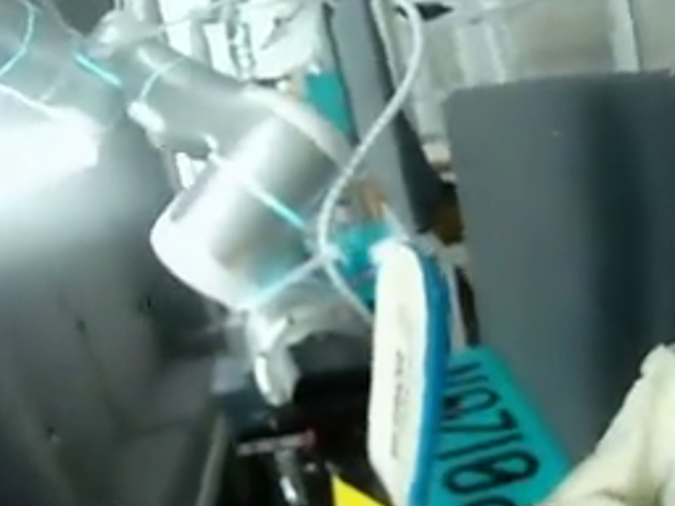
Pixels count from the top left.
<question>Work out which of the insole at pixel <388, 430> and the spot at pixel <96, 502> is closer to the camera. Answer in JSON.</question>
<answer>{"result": "insole at pixel <388, 430>"}</answer>
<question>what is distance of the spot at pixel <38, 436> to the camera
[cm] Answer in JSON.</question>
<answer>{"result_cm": 311}</answer>
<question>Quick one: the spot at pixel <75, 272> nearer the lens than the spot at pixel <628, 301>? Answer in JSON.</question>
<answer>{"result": false}</answer>
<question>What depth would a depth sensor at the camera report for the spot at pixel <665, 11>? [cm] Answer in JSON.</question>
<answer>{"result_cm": 110}</answer>
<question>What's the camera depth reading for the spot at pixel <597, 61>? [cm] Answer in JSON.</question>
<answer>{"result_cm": 148}</answer>
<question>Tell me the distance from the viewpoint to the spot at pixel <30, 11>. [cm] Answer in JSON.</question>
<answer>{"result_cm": 49}</answer>
